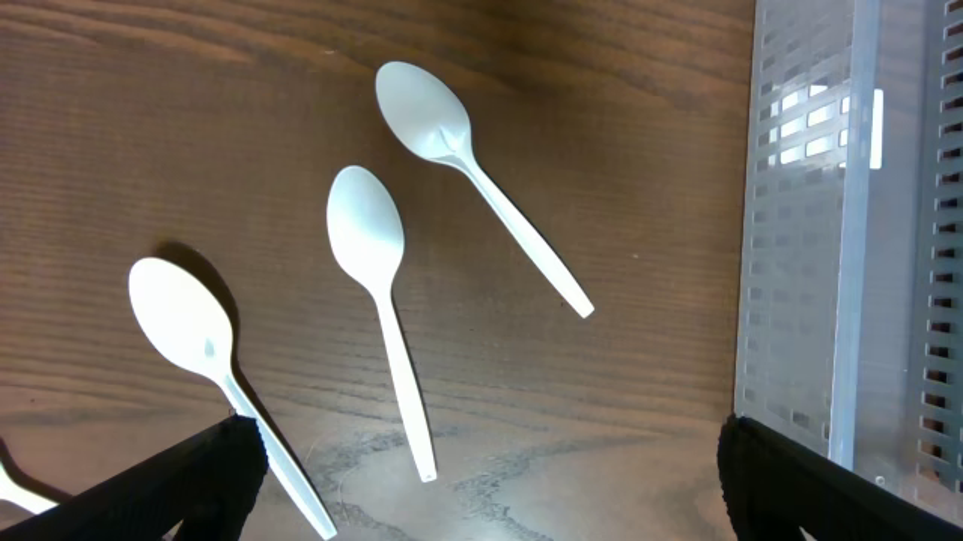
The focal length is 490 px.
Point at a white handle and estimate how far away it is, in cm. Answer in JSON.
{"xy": [399, 362], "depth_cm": 25.5}
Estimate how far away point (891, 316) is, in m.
0.276
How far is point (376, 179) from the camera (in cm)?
25.2
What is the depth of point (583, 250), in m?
0.263
